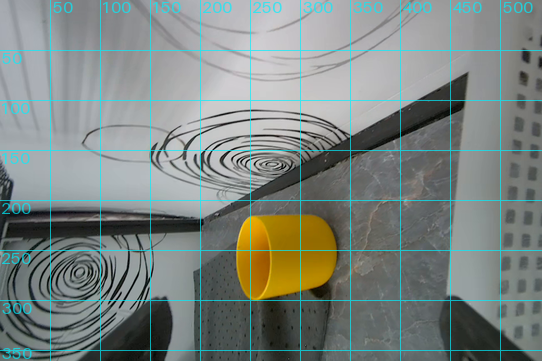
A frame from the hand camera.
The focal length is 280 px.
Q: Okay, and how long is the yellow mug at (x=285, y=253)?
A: That's around 12.1cm.
